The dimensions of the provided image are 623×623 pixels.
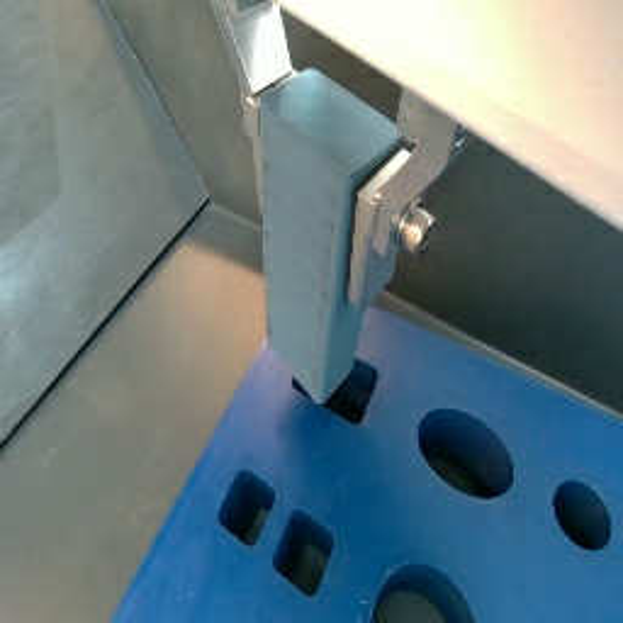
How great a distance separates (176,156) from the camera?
1.200ft

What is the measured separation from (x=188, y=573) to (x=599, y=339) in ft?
0.819

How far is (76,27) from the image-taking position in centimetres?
33.3

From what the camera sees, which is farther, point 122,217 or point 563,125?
point 122,217

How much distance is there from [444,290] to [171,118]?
0.279 m

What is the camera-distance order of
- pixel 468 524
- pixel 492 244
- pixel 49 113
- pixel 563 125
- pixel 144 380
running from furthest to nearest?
pixel 49 113
pixel 144 380
pixel 492 244
pixel 468 524
pixel 563 125

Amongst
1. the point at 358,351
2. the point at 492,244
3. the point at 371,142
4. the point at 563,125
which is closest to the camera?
the point at 563,125

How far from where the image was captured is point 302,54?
0.264 metres

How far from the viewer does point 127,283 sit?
0.331 meters

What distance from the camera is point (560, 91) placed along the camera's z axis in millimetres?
63

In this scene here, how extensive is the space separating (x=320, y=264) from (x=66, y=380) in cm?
25.7

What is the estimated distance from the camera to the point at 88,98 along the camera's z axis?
33.1 centimetres

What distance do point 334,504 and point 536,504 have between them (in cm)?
9.2

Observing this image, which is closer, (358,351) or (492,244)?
(358,351)

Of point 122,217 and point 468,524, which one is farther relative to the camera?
point 122,217

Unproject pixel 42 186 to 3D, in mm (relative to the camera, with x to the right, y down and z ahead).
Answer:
(-213, -76, 306)

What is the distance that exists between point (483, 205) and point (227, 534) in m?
0.204

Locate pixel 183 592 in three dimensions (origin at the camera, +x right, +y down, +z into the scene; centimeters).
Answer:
(-5.5, 9.6, 17.1)

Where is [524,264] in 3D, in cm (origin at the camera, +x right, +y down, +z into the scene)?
(13.7, -2.2, 23.4)

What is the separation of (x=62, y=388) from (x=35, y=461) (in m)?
0.044

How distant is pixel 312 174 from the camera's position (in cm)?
11.7

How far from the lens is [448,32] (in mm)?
72

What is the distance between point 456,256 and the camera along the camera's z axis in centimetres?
25.7
